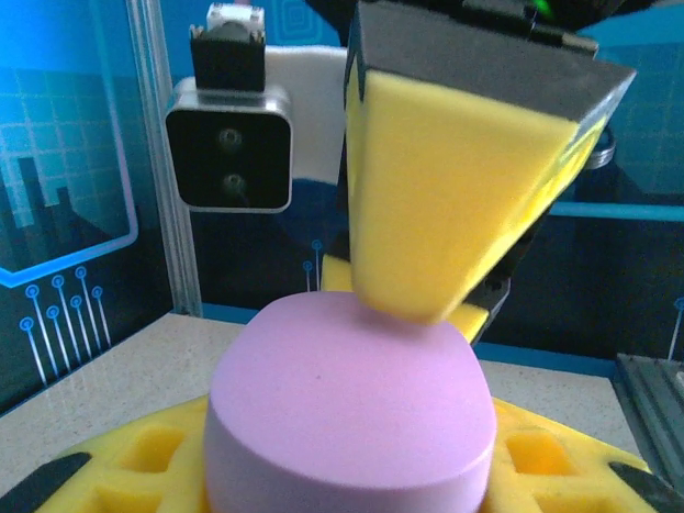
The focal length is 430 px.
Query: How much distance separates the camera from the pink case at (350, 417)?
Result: Maybe 5.0 centimetres.
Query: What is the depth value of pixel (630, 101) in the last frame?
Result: Roughly 51.1 centimetres from the viewpoint.
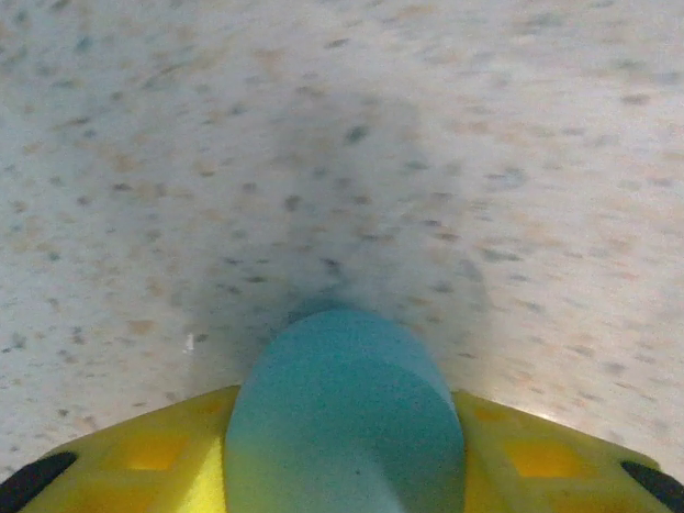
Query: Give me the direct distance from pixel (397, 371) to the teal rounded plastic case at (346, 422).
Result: Roughly 1.1 centimetres.
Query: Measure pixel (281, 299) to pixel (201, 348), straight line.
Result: Around 2.2 centimetres.
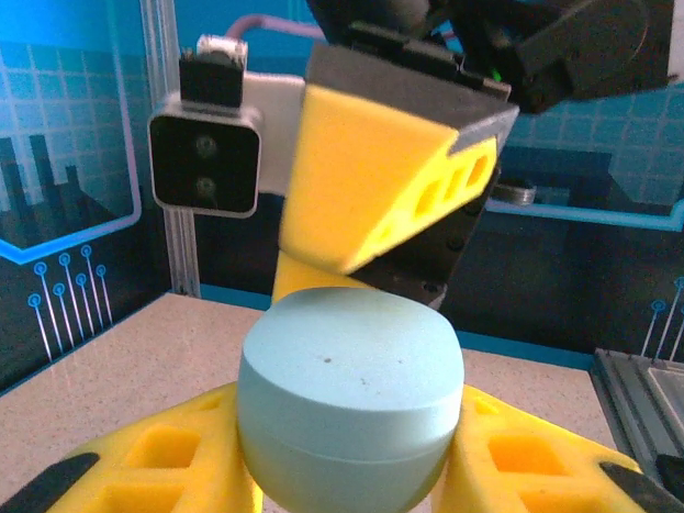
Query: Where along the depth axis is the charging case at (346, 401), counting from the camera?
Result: The camera is 5.8 centimetres from the charging case at (346, 401).
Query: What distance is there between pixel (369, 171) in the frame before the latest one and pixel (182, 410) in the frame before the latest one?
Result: It comes to 5.6 centimetres.
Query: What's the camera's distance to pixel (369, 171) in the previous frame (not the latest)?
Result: Somewhere near 8.5 centimetres.
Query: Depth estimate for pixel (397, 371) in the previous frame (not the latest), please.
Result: It's about 6.4 centimetres away.
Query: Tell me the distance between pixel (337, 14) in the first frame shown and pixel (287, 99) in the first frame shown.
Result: Close to 7.0 centimetres.
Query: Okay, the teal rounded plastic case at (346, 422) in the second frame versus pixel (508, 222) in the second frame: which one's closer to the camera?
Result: Pretty sure it's the teal rounded plastic case at (346, 422) in the second frame.
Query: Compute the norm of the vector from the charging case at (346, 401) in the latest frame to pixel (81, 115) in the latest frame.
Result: Around 68.6 centimetres.
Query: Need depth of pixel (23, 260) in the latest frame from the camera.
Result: The depth is 54.6 centimetres.
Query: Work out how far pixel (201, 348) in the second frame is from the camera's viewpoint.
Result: Pixel (201, 348) in the second frame sits about 9.4 centimetres away.
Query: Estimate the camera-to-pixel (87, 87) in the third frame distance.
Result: Depth: 59.8 centimetres.
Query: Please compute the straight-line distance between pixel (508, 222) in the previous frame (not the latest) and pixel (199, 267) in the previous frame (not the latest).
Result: Roughly 6.5 centimetres.
